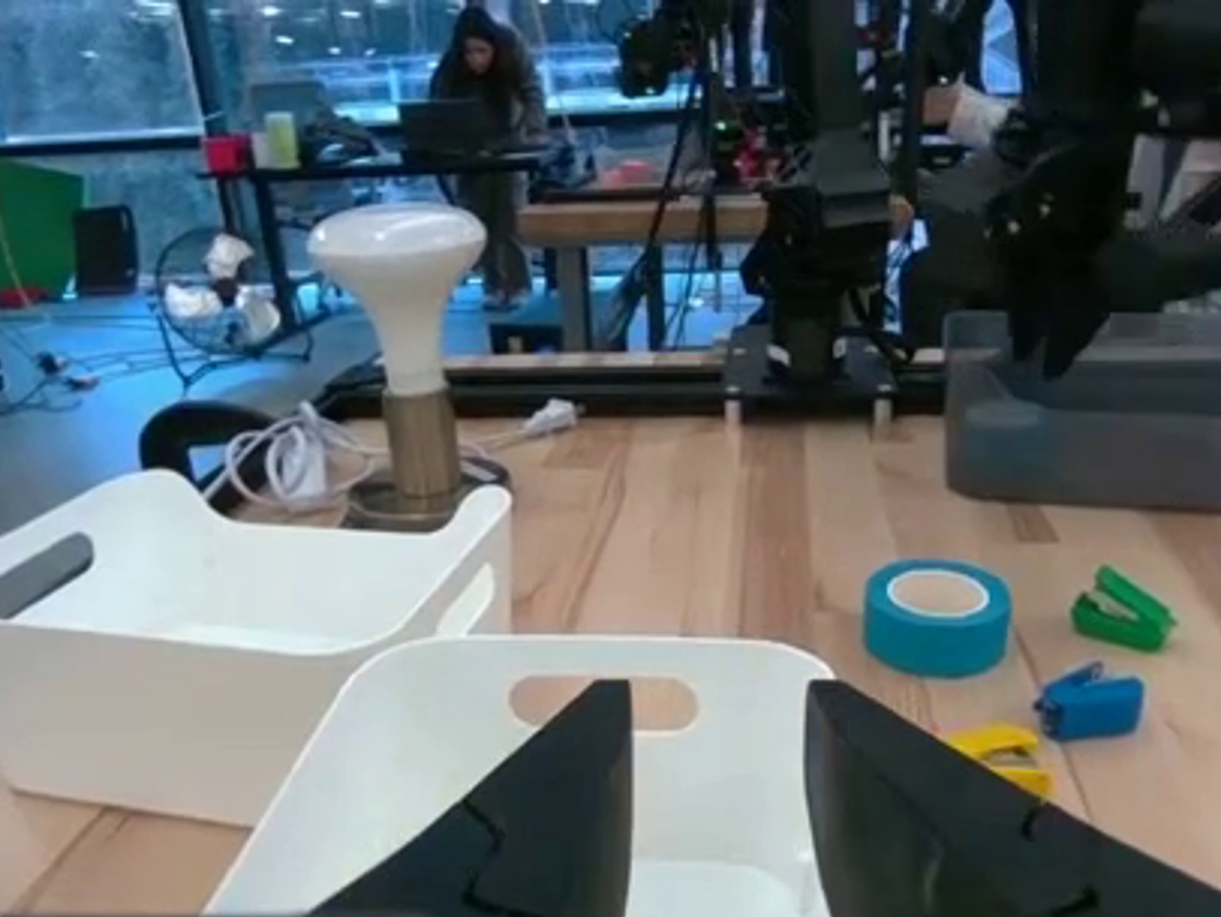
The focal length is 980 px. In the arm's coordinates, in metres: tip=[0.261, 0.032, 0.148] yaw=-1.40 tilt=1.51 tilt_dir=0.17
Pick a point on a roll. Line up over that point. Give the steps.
Roll: pixel (933, 599)
Going straight down, the gripper lands: below the image
Error right in the image ≈ 0.111 m
Error up in the image ≈ 0.285 m
Image right, in the arm's axes = (cos(yaw), sin(yaw)) = (cos(-1.40), sin(-1.40)) = (0.170, -0.985)
Image up, in the arm's axes = (-sin(yaw), cos(yaw)) = (0.985, 0.170)
Move = error right · image right + error up · image up = 0.111 · (0.170, -0.985) + 0.285 · (0.985, 0.170) = (0.300, -0.061) m
Target = tip + move = (0.261, 0.032) + (0.300, -0.061) = (0.561, -0.029) m
Length of the move = √(0.300² + (-0.061)²) = 0.306 m
Lined up already (within 0.02 m)? 0.306 ≥ 0.02, so no
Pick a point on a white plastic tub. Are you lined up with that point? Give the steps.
White plastic tub: pixel (136, 680)
Going straight down, the gripper lands: below the image
Error right in the image ≈ -0.177 m
Error up in the image ≈ 0.178 m
Image right, in the arm's axes = (cos(yaw), sin(yaw)) = (cos(-1.40), sin(-1.40)) = (0.170, -0.985)
Image up, in the arm's axes = (-sin(yaw), cos(yaw)) = (0.985, 0.170)
Move = error right · image right + error up · image up = -0.177 · (0.170, -0.985) + 0.178 · (0.985, 0.170) = (0.145, 0.205) m
Target = tip + move = (0.261, 0.032) + (0.145, 0.205) = (0.406, 0.237) m
Length of the move = √(0.145² + 0.205²) = 0.251 m
Lined up (within 0.02 m)? 0.251 ≥ 0.02, so no
